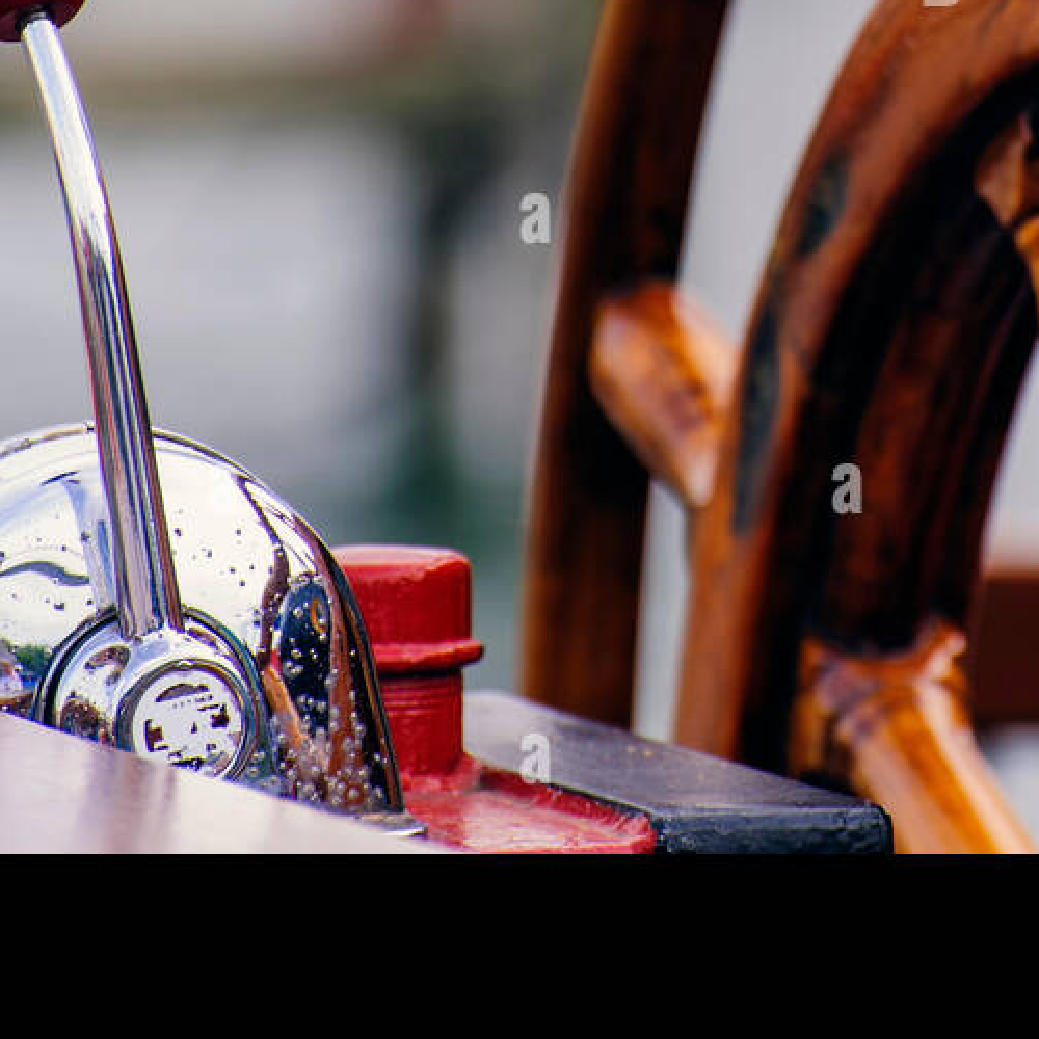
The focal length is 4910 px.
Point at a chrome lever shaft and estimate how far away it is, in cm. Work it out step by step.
Location: (109, 348)
Edge pixels: (48, 13), (156, 630)
Apparent size = √((156 − 48)² + (630 − 13)²) = 626 px
Actual size ≈ 13.2 cm
Distance from the camera = focal length × actual size ÷ apparent size = 4910 × 13.2 ÷ 626 = 103.5 cm
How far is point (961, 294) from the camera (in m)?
1.313
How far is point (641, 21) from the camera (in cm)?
143.7
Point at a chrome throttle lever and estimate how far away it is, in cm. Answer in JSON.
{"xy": [111, 505], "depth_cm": 103.2}
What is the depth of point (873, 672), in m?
1.334
